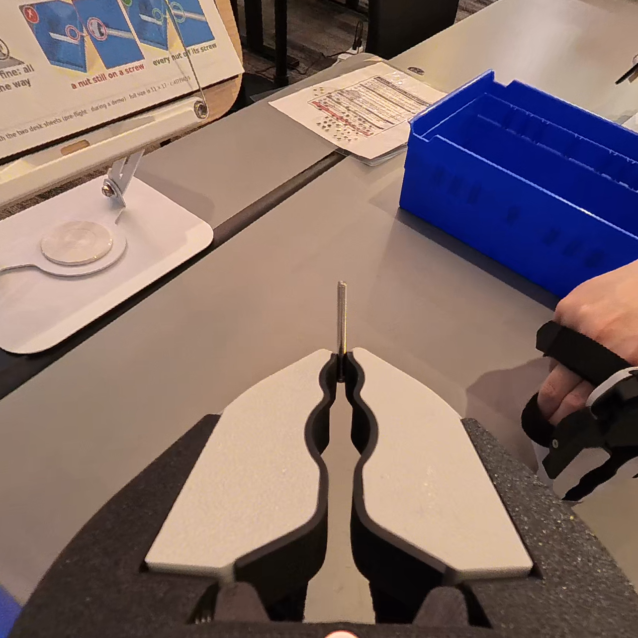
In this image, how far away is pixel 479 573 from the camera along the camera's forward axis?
0.185 ft

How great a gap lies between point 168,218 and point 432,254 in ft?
0.981

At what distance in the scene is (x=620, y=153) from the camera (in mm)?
506

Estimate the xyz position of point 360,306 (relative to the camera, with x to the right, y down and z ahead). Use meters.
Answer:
(0.046, -0.009, 0.418)

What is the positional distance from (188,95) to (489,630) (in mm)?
388

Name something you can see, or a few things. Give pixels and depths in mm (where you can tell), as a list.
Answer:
- blue bin (539, 180)
- printed sheet (364, 107): 690 mm
- grey table (178, 392): 339 mm
- white stand (64, 241): 425 mm

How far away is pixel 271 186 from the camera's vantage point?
1.759 ft

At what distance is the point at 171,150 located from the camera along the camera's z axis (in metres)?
0.565

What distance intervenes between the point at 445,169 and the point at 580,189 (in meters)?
0.232

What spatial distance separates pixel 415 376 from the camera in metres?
0.367

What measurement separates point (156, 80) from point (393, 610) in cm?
40.9

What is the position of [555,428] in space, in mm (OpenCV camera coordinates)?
(155, 73, 242)

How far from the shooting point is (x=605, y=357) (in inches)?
9.05

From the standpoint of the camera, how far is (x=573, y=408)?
241 millimetres

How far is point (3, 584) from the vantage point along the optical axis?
24.1cm
